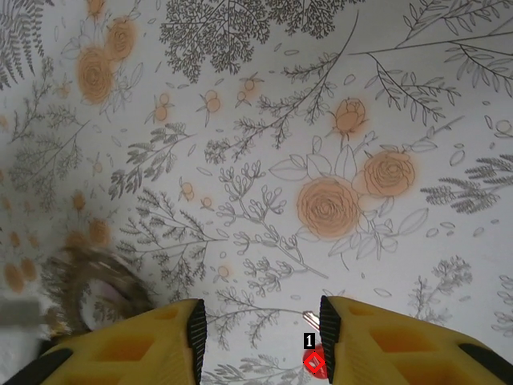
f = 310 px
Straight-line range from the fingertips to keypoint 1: 15.5 centimetres.
